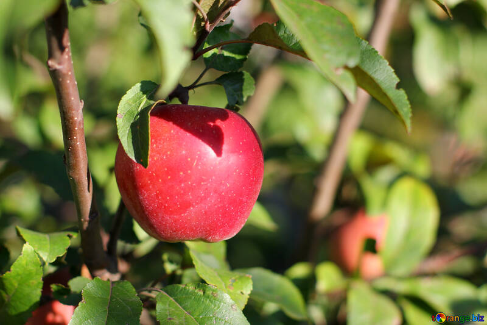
1. Which is further off, the green leaf at (408,225) or the sunlit leaf at (196,307)? Tell me briefly.
the green leaf
2. Is the red apple at (193,174) or the surface at (52,130) the nearer one? Tell me briefly.
That's the red apple at (193,174).
3. I want the one farther from the camera, the surface at (471,20) or the surface at (304,33). Tell me briefly.
The surface at (471,20) lies farther out.
4. Distance, the surface at (471,20) to the green leaf at (408,225) in cm? Tell me briefly.
23.5 centimeters
